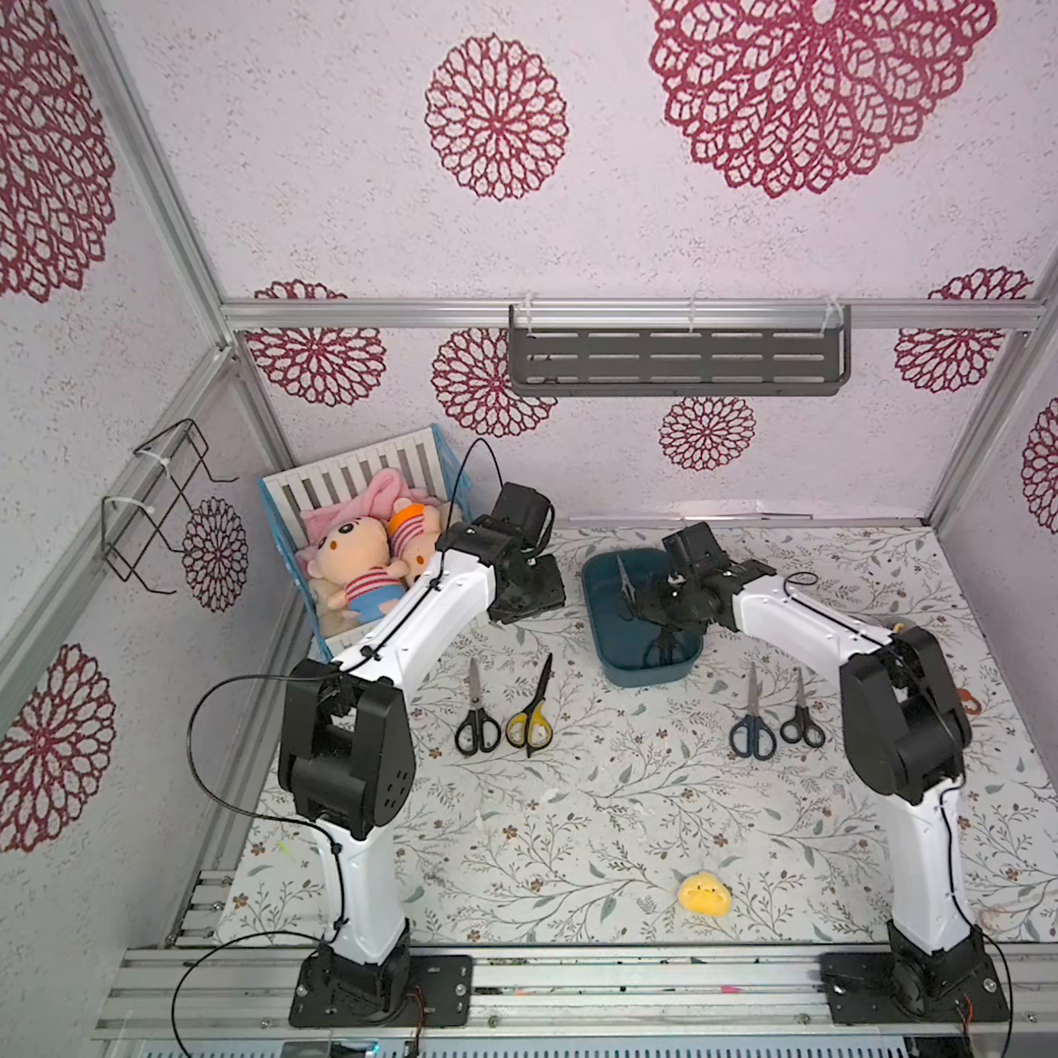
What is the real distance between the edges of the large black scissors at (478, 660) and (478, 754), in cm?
15.4
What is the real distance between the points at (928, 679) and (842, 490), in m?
0.759
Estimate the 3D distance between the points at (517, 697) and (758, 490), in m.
0.616
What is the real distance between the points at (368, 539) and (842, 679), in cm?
71.6
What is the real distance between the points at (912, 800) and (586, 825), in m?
0.441
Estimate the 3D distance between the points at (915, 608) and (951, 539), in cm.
23.5
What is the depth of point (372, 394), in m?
1.077
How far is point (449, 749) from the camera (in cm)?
95.2
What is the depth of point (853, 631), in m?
0.613
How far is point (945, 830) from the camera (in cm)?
59.8
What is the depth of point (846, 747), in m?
0.609
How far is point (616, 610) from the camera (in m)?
0.998
